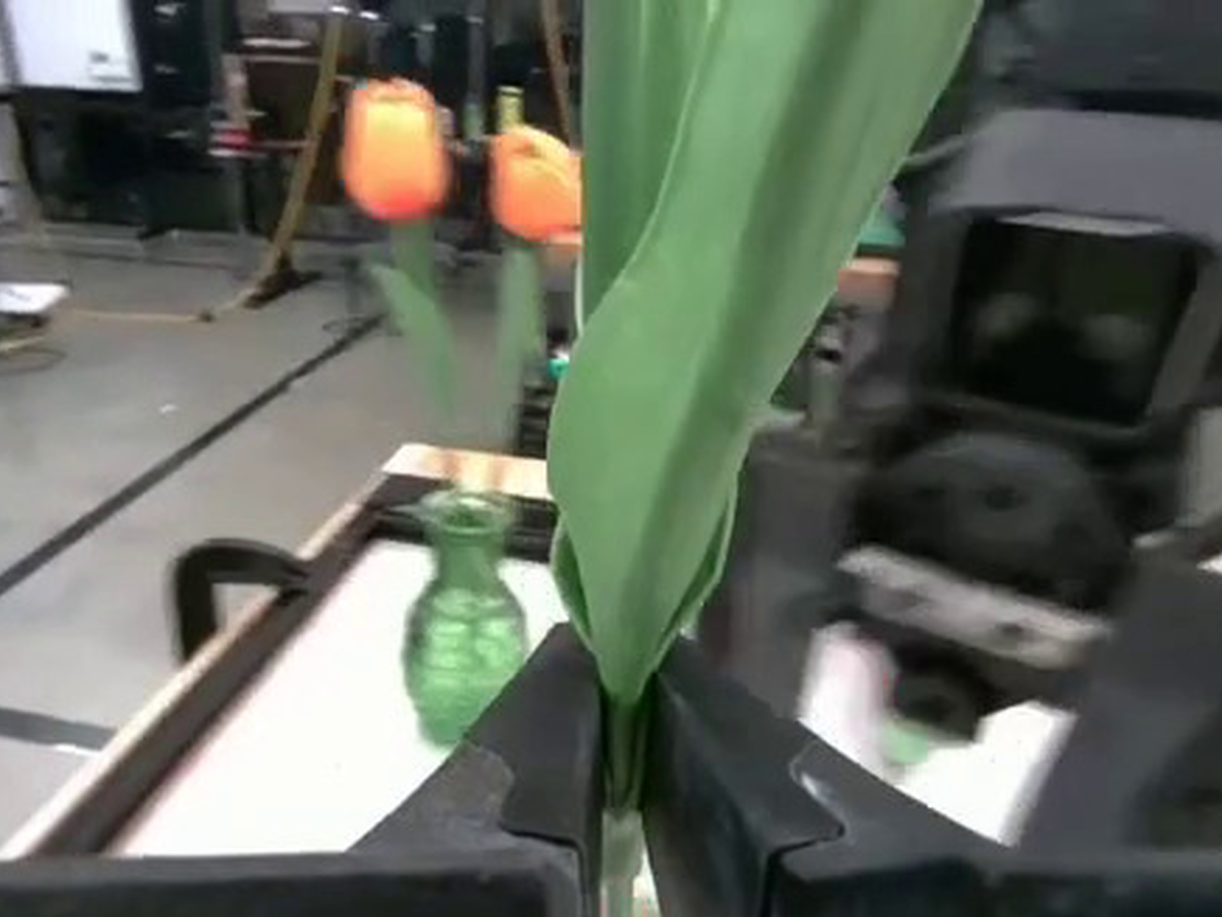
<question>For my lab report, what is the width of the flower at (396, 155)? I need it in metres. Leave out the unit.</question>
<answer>0.036</answer>
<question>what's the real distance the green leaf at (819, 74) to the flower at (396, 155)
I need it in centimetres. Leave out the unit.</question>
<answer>26.4</answer>
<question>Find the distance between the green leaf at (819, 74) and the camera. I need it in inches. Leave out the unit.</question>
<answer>2.9</answer>
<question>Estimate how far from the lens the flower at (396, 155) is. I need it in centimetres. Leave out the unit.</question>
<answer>31.3</answer>
